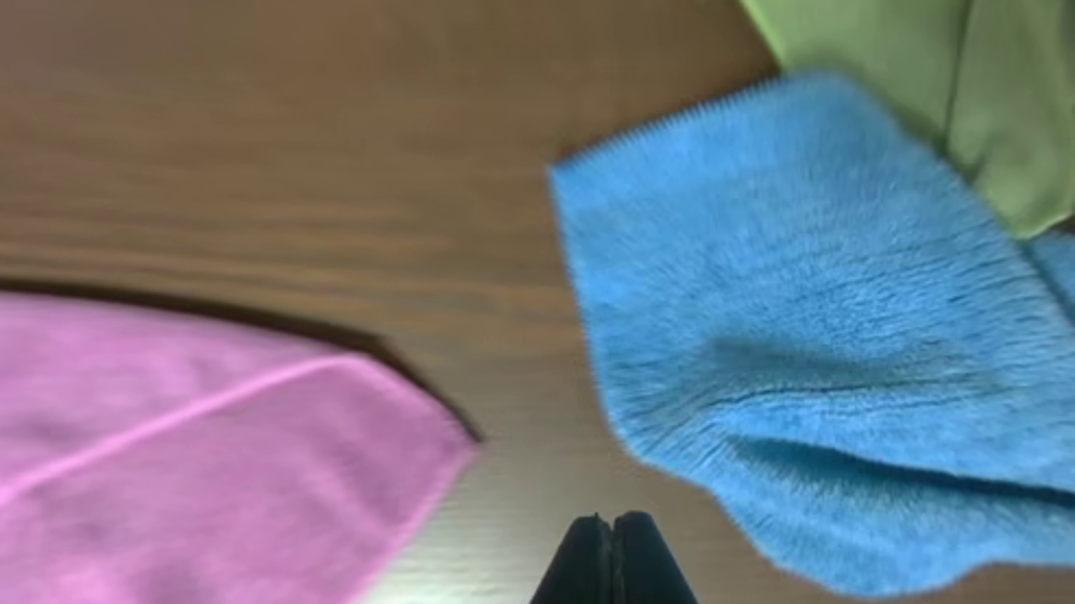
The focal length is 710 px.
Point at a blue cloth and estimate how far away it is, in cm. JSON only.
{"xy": [916, 380], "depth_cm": 27.5}
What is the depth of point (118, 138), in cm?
30.7
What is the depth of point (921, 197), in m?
0.28
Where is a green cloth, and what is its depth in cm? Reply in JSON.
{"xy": [980, 14], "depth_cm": 27.4}
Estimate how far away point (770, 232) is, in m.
0.28
